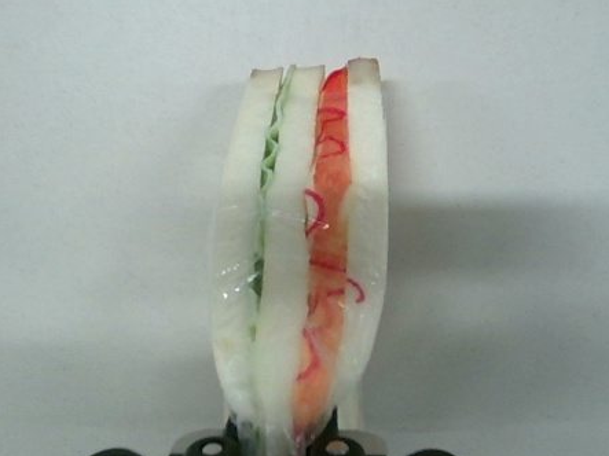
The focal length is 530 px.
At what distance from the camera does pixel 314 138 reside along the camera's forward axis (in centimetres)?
14.7

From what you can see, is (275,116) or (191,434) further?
(275,116)

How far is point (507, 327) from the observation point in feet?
0.745

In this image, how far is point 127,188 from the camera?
223 mm

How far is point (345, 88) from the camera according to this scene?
158mm

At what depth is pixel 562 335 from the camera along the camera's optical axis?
0.227 m

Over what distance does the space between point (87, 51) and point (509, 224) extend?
0.599ft

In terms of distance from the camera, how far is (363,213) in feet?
0.444

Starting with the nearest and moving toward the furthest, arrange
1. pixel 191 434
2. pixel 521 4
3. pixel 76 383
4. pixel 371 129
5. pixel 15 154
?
pixel 191 434
pixel 371 129
pixel 521 4
pixel 15 154
pixel 76 383

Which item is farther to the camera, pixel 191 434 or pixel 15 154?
pixel 15 154

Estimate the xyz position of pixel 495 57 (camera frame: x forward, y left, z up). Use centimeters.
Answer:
(20.4, -7.5, 6.7)

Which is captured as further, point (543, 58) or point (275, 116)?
point (543, 58)

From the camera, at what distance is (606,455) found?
0.238 meters

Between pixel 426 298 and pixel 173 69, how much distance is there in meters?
0.140

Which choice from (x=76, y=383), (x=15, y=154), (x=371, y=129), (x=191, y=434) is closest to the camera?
(x=191, y=434)

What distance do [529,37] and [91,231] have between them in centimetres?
19.3

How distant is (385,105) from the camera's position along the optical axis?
0.211 metres

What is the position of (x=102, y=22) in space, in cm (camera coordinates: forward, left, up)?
(21.0, 7.7, 7.9)

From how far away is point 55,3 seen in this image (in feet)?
0.686

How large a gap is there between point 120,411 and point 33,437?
0.143 feet

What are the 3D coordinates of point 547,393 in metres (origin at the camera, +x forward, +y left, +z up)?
(0.233, -0.110, -0.075)

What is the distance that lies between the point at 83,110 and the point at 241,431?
0.150 metres

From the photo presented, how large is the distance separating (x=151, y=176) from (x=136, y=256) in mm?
35
